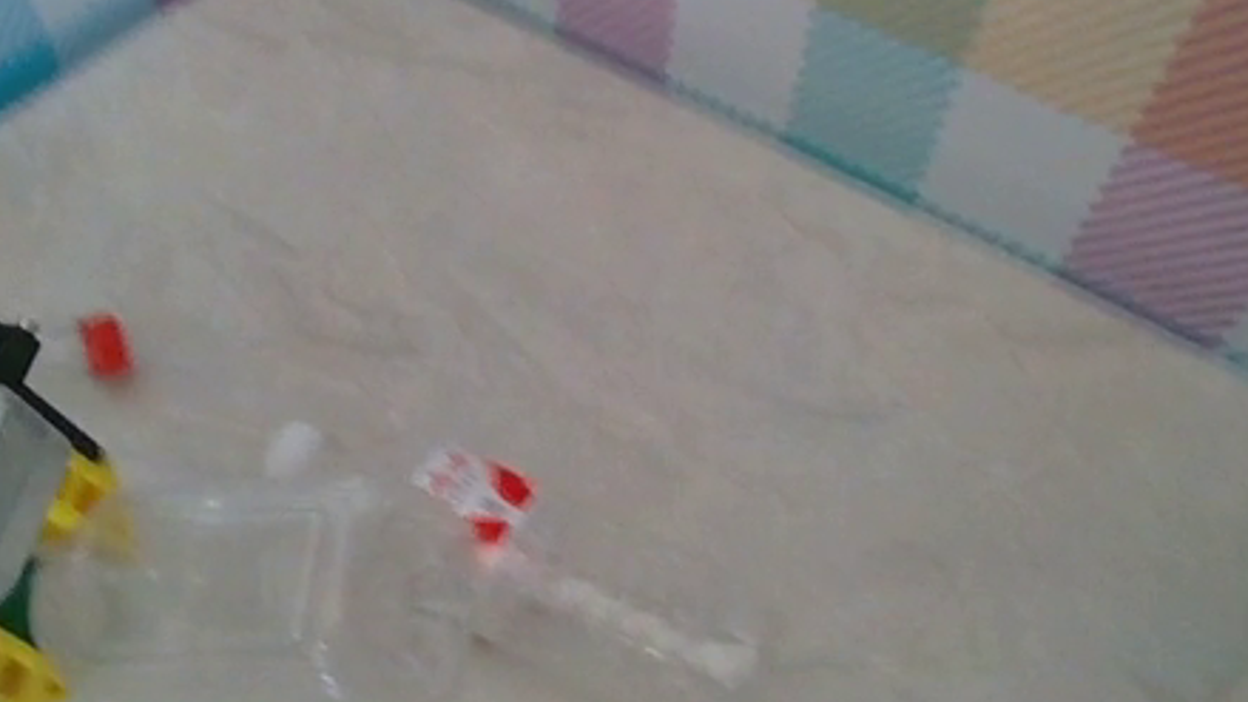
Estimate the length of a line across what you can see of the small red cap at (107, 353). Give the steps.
Real size ≈ 3.5 cm
Endpoints: (98, 313), (114, 382)
Size in the image = √((114 - 98)² + (382 - 313)²) = 71 px
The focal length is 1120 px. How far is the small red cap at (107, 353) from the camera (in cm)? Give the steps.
Depth = focal length × real size / size in the image = 1120 × 3.5 / 71 = 55.2 cm
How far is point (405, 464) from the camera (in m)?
0.531
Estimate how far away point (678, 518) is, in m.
0.512
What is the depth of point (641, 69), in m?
0.718
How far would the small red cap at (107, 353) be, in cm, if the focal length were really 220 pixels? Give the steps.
Depth = focal length × real size / size in the image = 220 × 3.5 / 71 = 10.8 cm
